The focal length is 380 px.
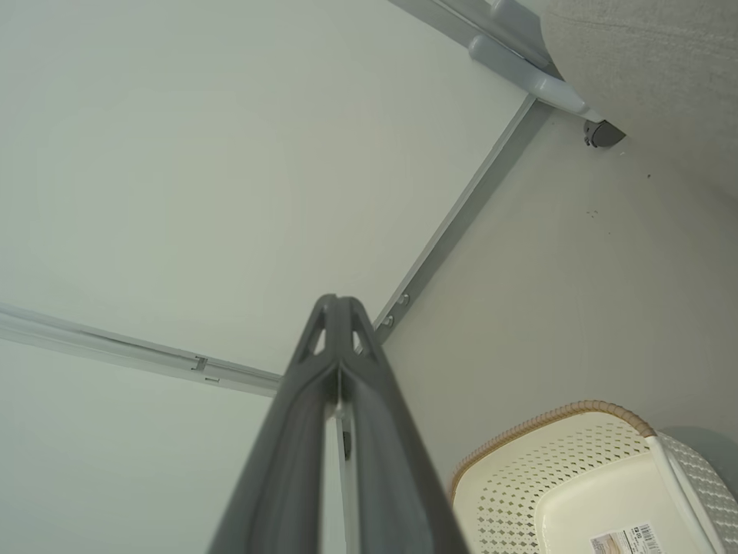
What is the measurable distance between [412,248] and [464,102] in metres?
0.336

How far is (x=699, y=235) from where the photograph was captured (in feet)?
1.661

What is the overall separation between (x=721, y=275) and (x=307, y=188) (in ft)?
2.190

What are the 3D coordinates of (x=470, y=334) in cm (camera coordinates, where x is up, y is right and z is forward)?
(-12.1, 21.2, 82.4)

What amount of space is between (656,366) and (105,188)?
98.2 cm

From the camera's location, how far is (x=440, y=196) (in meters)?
0.870

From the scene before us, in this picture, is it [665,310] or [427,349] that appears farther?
[427,349]

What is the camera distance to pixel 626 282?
57.1 centimetres

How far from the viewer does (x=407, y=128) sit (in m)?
0.769

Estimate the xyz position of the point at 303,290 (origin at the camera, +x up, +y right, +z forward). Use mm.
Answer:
(-35, -171, 963)

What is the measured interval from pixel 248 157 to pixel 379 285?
452 millimetres

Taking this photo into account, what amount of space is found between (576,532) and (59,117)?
1065 mm

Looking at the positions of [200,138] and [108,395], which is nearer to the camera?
[200,138]

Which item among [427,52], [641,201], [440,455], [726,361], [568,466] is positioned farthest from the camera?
[440,455]

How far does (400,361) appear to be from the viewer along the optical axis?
3.389ft

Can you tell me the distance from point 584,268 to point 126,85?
85.0 cm

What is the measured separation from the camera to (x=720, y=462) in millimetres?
415

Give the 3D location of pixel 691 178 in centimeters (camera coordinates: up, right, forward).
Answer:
(13.0, 42.6, 53.3)

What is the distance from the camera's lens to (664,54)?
25.2 cm

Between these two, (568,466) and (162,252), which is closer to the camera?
(568,466)

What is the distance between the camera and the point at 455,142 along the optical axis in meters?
0.803

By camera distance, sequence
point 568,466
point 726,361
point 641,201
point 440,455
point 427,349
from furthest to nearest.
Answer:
point 427,349 → point 440,455 → point 641,201 → point 568,466 → point 726,361

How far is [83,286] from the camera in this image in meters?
0.844
